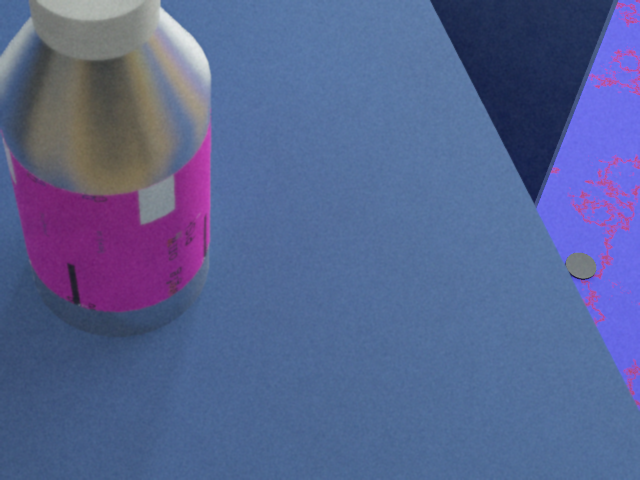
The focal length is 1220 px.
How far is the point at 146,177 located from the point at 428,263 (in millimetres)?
117

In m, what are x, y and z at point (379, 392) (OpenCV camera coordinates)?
(0.018, 0.045, 0.359)

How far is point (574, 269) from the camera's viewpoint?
0.92 meters

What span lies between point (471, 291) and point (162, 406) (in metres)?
0.10

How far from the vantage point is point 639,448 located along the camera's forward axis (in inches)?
13.99

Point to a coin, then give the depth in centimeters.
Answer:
[581,266], 92.1 centimeters

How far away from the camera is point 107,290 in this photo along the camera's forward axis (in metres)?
0.34

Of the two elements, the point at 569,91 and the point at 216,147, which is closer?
the point at 216,147

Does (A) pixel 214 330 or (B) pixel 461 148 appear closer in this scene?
(A) pixel 214 330

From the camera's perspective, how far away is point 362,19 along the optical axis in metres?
0.44

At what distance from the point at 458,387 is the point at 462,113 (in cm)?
10.7

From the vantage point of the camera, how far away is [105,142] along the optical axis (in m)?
0.29

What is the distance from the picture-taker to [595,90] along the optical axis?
102.5 cm

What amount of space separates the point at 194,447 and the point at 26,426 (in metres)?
0.05

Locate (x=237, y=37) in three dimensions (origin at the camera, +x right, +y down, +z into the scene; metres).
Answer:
(-0.029, -0.072, 0.433)

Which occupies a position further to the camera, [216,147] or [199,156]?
[216,147]

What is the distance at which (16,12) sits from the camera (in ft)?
1.41

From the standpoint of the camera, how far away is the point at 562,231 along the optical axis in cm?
94.0
